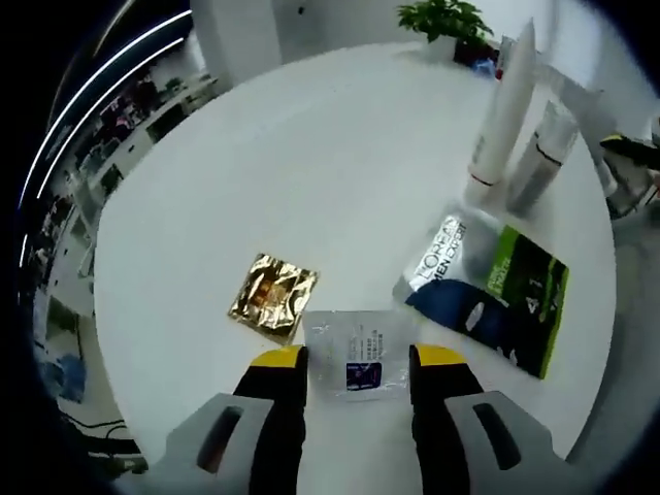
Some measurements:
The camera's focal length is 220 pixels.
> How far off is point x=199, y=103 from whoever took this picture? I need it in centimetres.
It's roughly 183.3 centimetres from the lens.
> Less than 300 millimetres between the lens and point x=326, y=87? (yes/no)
no
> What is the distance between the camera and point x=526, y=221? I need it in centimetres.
It's 17.6 centimetres away.
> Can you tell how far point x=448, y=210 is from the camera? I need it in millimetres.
Maybe 188 millimetres.
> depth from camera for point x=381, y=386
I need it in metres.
0.119 metres or so.
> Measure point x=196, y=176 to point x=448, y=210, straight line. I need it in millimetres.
I get 357 millimetres.
